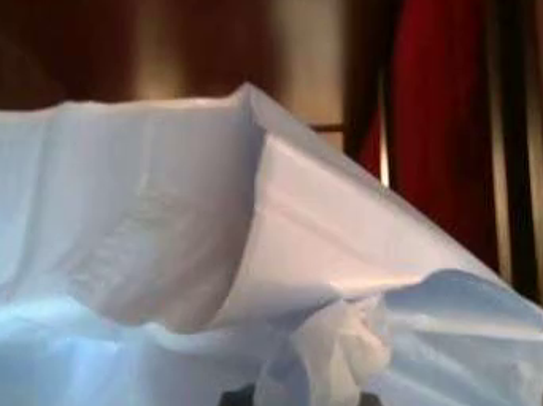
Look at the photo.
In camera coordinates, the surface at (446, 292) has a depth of 20.9 cm.
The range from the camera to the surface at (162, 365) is 22.3 cm.
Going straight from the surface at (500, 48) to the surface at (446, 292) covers 13.8 cm.
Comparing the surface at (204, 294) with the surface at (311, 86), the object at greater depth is the surface at (311, 86).
